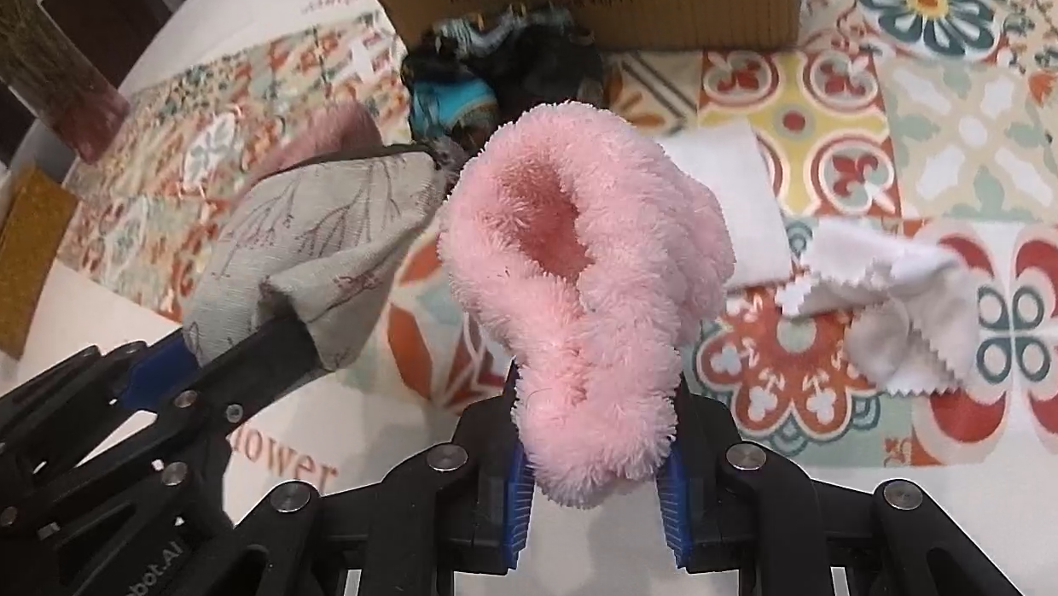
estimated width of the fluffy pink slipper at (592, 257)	48 millimeters
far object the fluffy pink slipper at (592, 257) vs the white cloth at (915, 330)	the white cloth
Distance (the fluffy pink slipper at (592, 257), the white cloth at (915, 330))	127 millimeters
